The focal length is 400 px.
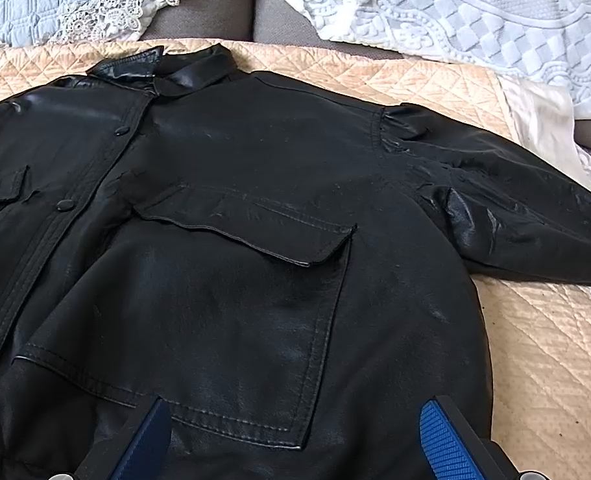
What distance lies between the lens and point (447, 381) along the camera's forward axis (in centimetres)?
16.9

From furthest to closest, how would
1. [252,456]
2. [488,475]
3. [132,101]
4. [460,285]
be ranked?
[132,101]
[460,285]
[252,456]
[488,475]

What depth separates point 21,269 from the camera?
22.2cm

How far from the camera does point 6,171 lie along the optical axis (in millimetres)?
309

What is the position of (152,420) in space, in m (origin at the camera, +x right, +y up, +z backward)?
(-0.036, -0.044, -0.089)

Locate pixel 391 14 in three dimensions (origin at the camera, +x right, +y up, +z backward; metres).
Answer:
(0.124, 0.302, -0.459)

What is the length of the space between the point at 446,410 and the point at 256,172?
25.2 centimetres

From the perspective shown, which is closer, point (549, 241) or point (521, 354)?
point (521, 354)

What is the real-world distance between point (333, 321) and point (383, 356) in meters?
0.04

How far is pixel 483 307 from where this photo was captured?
0.24 metres

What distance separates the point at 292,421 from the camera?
16.6cm

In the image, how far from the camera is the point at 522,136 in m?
0.41

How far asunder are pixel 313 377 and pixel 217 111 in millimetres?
305

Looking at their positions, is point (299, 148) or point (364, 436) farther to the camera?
point (299, 148)

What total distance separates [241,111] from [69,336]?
291 millimetres

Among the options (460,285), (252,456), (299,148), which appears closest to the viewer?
(252,456)

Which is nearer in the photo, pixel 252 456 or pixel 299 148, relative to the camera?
pixel 252 456

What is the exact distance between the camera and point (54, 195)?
0.28 meters

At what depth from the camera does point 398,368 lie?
17.8 centimetres

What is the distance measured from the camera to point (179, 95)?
0.42 metres

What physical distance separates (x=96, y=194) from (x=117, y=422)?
19.1cm

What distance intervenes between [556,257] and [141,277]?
28.7cm

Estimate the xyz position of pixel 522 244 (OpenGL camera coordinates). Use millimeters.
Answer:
(162, 2, -254)
